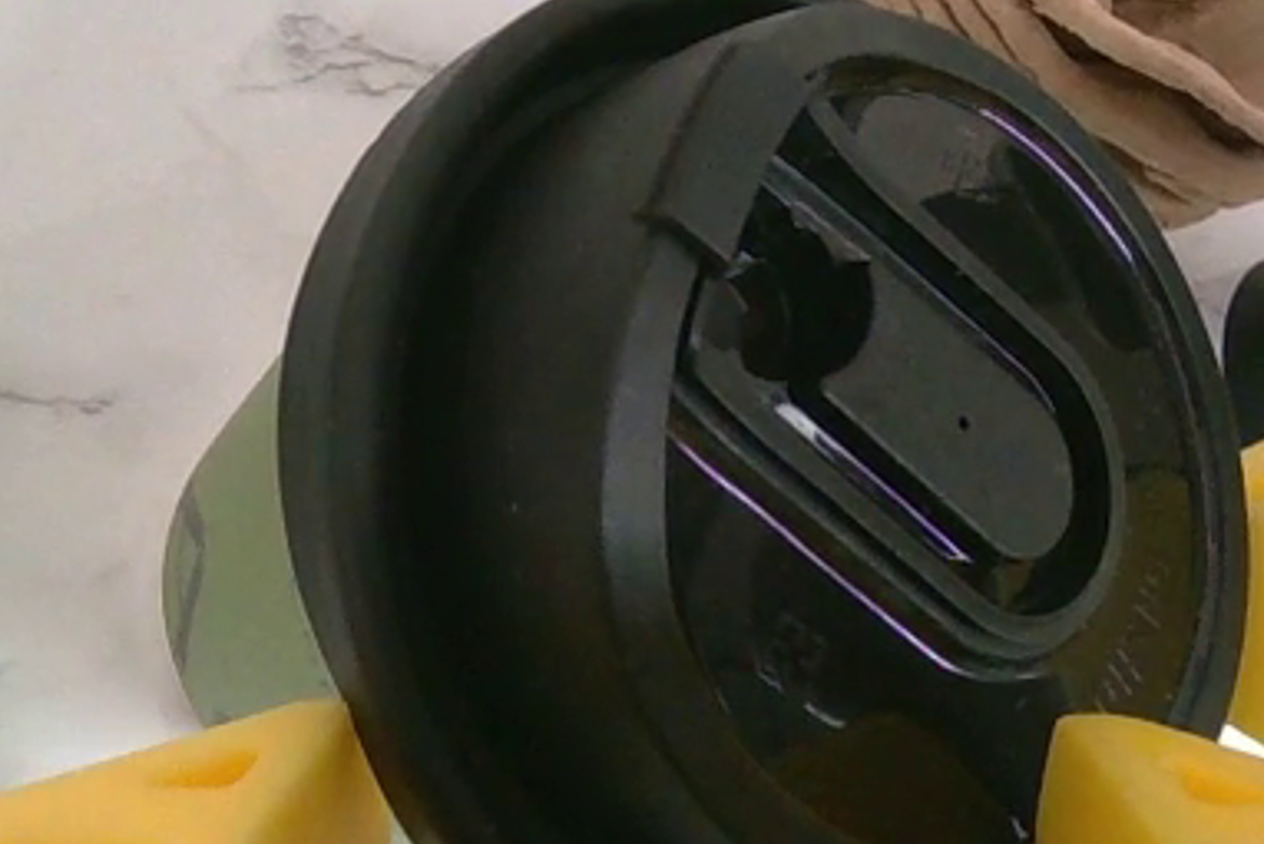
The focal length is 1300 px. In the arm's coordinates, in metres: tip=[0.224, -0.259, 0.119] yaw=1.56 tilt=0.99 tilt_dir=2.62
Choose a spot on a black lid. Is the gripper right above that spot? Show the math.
Black lid: at (779, 448)
Going straight down, the gripper lands at: (720, 778)
Gap right in the image ≈ -0.007 m (measured parallel to the ground, though from here the point appears right of the landing spot)
Gap up in the image ≈ 0.021 m
Image right, in the arm's axes = (cos(yaw), sin(yaw)) = (cos(1.56), sin(1.56)) = (0.011, 1.000)
Image up, in the arm's axes = (-sin(yaw), cos(yaw)) = (-1.000, 0.011)
Move = gap right × image right + gap up × image up = -0.007 × (0.011, 1.000) + 0.021 × (-1.000, 0.011) = (-0.021, -0.007) m
Goal = tip + move = (0.224, -0.259) + (-0.021, -0.007) = (0.203, -0.266) m
Distance to move = √((-0.021)² + (-0.007)²) = 0.022 m
Lined up (within 0.02 m)? 0.022 ≥ 0.02, so no
